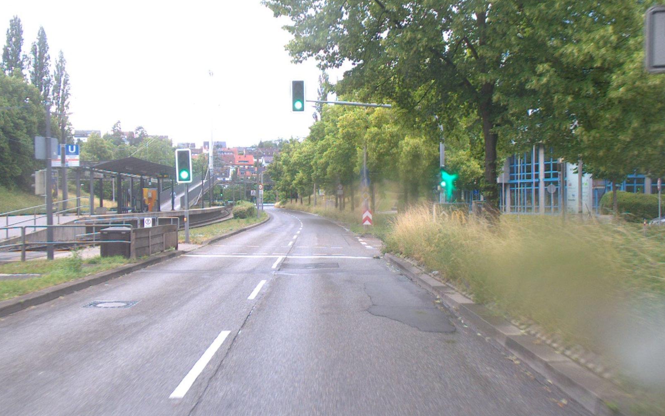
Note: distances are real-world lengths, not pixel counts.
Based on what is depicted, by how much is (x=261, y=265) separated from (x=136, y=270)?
12.2 feet

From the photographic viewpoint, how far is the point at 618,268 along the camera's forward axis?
6.98 meters

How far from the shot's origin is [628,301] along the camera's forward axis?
21.8ft

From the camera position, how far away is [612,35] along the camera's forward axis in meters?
11.7

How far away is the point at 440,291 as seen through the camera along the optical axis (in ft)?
39.3

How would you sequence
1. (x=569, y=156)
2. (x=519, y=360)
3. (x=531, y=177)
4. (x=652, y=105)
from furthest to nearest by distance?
1. (x=531, y=177)
2. (x=569, y=156)
3. (x=652, y=105)
4. (x=519, y=360)

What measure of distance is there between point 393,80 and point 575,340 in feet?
33.5

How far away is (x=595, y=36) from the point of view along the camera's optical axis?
39.4ft

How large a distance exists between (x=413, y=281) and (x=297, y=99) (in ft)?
46.6

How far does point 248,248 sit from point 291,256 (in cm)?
474

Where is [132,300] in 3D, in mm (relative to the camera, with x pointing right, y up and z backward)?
(-3506, -1528, -11745)

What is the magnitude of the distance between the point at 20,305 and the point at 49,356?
331 cm

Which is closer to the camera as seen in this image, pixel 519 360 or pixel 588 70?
pixel 519 360

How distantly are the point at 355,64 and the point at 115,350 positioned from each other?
9138 millimetres

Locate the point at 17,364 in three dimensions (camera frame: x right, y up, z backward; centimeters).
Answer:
(-317, -150, -676)

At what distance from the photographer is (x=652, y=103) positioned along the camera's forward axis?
12051 millimetres

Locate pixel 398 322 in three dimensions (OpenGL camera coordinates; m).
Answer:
(0.93, -1.53, -9.41)

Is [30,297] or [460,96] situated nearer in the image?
[30,297]

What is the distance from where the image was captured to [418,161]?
3627 centimetres

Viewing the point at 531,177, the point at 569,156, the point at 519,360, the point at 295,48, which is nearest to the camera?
the point at 519,360

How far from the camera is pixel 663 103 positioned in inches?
473

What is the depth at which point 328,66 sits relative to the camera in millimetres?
14782

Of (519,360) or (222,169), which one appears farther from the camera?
(222,169)
